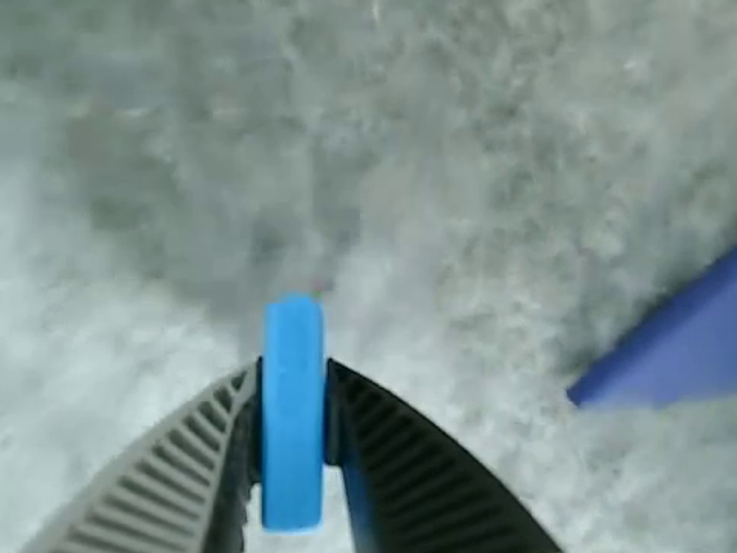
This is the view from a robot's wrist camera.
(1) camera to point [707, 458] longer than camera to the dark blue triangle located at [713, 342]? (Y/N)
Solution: Y
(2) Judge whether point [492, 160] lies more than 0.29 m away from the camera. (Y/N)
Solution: N
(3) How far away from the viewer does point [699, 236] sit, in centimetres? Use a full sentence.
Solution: Looking through the camera, point [699, 236] is about 14.9 cm away.
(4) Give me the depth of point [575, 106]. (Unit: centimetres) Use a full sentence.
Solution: Point [575, 106] sits 12.7 cm from the camera.
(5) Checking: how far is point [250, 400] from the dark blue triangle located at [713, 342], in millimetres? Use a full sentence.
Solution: The estimated distance from the dark blue triangle located at [713, 342] to point [250, 400] is 100 mm.
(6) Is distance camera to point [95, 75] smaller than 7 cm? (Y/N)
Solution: N
